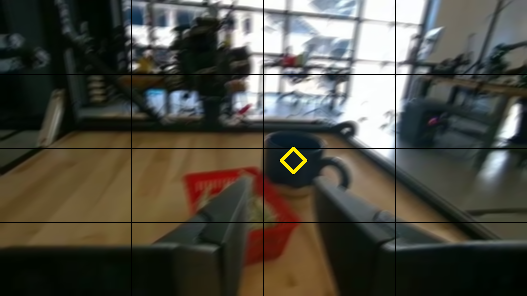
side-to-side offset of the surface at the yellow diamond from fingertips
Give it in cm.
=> right: 3.9 cm
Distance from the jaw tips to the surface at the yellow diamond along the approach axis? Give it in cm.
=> approximately 29.6 cm
